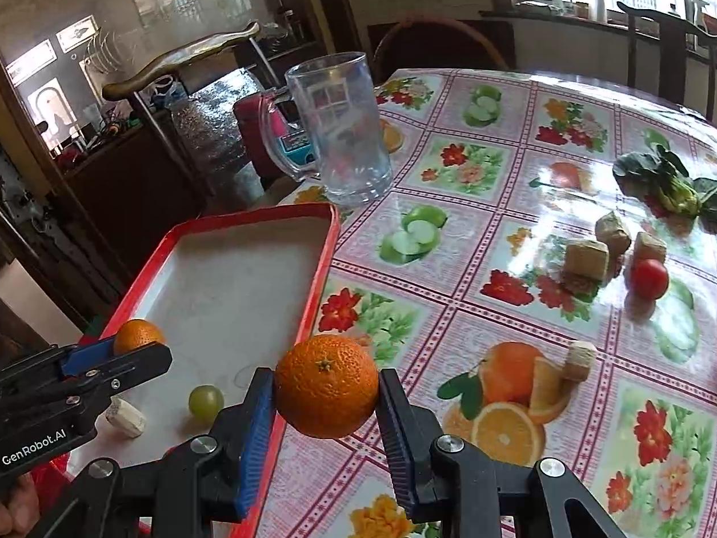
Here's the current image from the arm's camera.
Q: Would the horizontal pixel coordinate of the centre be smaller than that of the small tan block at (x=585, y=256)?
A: yes
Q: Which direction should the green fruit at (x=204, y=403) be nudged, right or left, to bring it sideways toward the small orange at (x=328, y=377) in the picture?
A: right
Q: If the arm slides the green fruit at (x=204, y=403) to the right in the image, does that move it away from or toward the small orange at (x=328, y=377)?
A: toward
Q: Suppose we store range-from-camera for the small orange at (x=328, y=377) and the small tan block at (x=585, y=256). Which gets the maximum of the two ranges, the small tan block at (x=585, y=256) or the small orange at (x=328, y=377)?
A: the small tan block
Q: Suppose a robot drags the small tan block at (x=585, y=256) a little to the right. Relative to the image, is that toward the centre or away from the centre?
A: away from the centre
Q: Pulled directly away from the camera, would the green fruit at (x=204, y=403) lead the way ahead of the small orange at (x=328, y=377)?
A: yes
